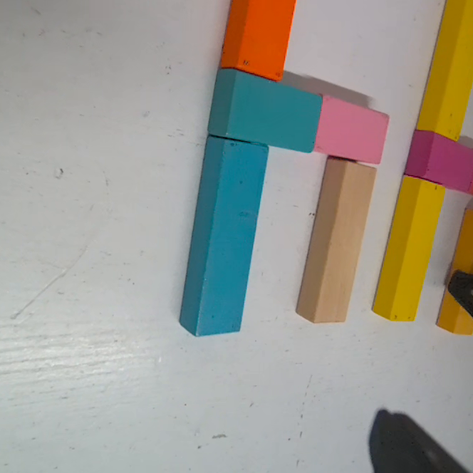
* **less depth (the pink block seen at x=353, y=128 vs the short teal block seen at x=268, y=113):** short teal block
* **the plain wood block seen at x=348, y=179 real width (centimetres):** 3.1
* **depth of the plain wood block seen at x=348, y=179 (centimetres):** 27.2
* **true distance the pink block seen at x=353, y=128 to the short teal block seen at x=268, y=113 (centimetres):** 6.5
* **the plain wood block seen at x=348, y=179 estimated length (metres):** 0.088
